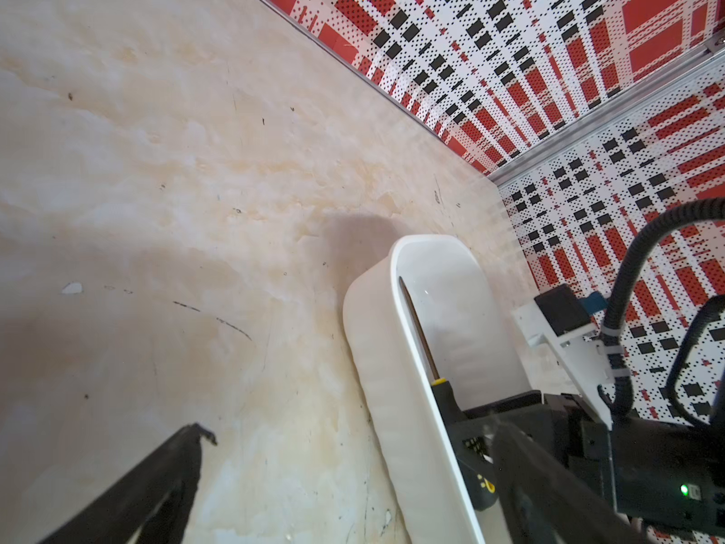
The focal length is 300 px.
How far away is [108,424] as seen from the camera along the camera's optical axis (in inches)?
4.81

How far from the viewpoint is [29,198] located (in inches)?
5.12

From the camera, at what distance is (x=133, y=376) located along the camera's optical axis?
0.440 feet

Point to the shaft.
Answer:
(419, 330)

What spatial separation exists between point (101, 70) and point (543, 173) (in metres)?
0.861

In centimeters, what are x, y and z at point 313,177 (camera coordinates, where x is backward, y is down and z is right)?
(-28.7, -8.4, -4.7)

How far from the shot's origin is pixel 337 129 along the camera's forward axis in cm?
35.7

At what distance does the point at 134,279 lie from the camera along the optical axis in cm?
14.9

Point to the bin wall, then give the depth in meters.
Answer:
[376, 376], 0.209 meters

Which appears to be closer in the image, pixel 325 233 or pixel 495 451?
pixel 495 451

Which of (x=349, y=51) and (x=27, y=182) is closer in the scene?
(x=27, y=182)

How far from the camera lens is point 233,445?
154 mm

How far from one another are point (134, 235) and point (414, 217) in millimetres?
319

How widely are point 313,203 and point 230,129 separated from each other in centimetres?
8.6

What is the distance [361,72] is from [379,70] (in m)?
0.034

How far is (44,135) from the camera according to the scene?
14.3cm

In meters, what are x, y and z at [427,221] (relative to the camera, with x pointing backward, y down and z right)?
(-0.433, -0.066, 0.089)

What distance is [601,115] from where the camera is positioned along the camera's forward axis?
0.696m
